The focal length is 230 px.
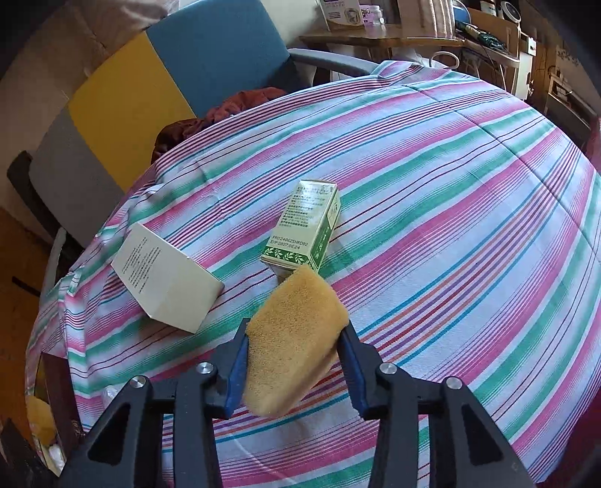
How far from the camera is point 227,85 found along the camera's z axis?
55.3 cm

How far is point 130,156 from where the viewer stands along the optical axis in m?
0.58

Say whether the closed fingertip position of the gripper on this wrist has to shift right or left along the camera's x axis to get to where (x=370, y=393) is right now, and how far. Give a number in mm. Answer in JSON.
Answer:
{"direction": "right", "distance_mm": 24}

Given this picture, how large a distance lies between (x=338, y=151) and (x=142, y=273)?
0.21m

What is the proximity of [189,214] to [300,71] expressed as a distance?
71.0 centimetres

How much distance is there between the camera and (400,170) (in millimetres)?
185

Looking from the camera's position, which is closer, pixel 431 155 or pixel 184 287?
pixel 184 287

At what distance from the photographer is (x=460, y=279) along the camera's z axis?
0.13 meters

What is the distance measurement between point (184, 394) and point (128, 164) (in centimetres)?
86.1

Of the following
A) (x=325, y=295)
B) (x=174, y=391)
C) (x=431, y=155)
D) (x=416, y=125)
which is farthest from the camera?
(x=416, y=125)

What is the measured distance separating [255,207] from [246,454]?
0.21 m

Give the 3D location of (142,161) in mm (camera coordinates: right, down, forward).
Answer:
(-534, -352, 618)

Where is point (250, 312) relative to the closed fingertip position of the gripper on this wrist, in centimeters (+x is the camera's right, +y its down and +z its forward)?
(-3.4, 0.0, 3.7)

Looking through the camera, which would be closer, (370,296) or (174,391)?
(174,391)

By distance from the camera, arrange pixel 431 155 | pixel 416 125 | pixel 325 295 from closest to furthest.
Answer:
pixel 325 295 < pixel 431 155 < pixel 416 125

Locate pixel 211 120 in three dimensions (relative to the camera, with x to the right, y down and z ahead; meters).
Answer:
(-0.168, -0.284, 0.377)

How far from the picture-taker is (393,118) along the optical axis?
223 millimetres

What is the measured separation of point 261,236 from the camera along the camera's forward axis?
19.5 centimetres

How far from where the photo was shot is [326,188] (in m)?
0.16

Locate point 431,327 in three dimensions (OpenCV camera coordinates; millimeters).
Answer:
(87, 41, 125)

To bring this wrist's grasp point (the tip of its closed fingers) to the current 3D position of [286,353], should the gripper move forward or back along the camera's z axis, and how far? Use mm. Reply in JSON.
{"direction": "back", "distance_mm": 31}

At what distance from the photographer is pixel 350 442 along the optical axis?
0.11 metres

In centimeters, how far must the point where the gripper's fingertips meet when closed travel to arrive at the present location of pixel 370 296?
5.4

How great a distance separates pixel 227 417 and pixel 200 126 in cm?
50.8

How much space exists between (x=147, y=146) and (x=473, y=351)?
0.90m

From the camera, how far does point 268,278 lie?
175 millimetres

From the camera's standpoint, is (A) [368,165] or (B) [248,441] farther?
(A) [368,165]
